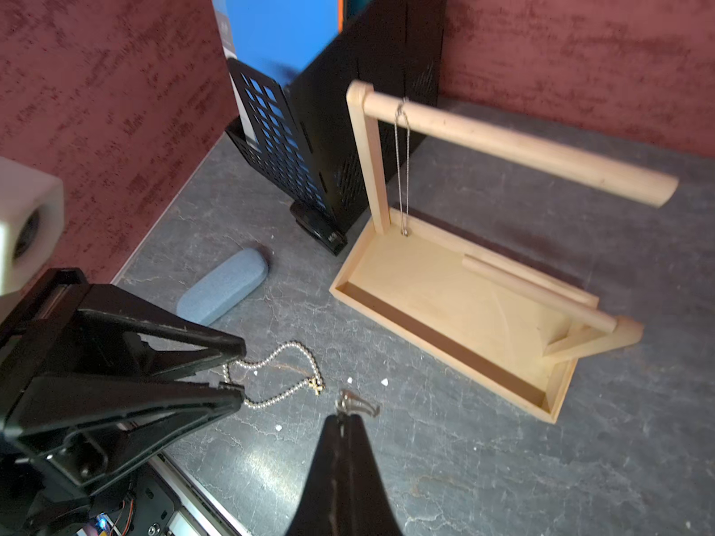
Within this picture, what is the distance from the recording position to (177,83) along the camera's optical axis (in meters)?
0.558

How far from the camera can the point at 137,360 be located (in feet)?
0.542

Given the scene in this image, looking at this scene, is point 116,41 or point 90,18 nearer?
point 90,18

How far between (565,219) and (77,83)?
2.480 ft

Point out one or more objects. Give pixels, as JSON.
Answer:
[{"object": "pearl necklace", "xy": [317, 384]}]

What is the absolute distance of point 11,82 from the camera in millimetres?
373

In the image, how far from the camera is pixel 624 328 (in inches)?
10.20

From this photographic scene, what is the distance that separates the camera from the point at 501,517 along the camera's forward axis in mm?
352

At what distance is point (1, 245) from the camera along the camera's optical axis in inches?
3.13

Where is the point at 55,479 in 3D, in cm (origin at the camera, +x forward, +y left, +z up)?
(12.1, 12.6, -8.2)

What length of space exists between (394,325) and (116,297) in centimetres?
31.0

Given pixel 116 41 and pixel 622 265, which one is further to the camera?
pixel 116 41

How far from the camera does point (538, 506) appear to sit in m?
0.350

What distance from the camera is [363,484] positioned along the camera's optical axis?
0.069 metres

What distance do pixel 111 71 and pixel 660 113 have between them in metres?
0.828

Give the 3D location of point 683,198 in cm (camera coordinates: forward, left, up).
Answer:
(43.7, -44.8, 9.0)

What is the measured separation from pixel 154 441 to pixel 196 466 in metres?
0.348
